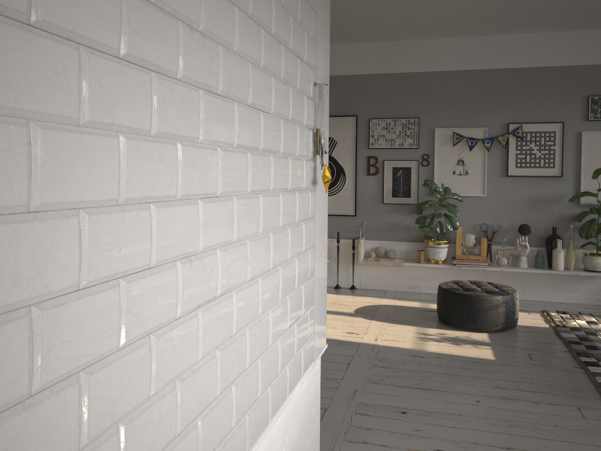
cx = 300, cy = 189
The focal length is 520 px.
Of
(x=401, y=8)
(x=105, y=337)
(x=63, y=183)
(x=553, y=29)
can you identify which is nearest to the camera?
(x=63, y=183)

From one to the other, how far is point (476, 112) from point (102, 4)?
5741 millimetres

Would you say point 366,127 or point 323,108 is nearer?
point 323,108

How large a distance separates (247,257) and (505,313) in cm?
383

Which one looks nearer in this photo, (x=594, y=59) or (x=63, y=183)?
(x=63, y=183)

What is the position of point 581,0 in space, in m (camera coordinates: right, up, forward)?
(2.57, 1.73, 4.75)

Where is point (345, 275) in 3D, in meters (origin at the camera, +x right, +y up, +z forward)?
(0.56, -1.06, 6.45)

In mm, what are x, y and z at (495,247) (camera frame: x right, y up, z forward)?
(2232, -660, 5957)

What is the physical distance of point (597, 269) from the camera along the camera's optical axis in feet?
17.9

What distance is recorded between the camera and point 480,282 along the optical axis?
201 inches

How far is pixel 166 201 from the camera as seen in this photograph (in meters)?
1.00

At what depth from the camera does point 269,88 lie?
5.07ft

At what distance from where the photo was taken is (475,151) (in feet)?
19.7

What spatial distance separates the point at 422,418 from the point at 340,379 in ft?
2.28

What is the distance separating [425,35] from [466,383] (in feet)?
13.0

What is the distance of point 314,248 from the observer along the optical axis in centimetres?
215

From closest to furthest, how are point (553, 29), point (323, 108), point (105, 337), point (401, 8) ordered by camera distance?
point (105, 337), point (323, 108), point (401, 8), point (553, 29)

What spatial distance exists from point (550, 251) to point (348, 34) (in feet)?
10.8

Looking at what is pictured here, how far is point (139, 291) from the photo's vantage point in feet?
2.96

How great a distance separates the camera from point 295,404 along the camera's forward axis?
1983 millimetres

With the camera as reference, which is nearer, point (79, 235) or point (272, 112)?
point (79, 235)

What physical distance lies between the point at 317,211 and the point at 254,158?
778 mm

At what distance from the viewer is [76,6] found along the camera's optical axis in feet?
2.41
